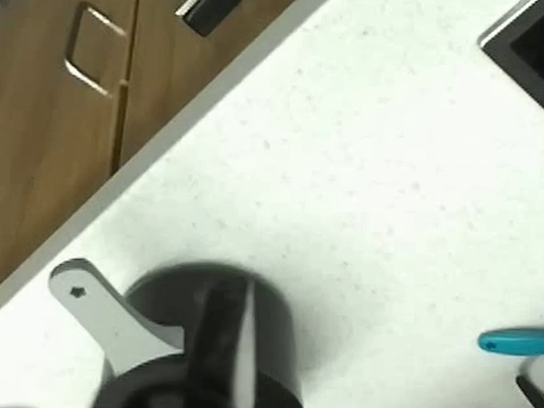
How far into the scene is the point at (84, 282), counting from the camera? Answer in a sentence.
It's about 43.1 cm away.
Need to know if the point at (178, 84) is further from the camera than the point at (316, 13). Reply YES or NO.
YES.
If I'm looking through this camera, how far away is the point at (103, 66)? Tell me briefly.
Looks like 68.3 cm.
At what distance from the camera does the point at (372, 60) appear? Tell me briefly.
Around 45.0 cm.
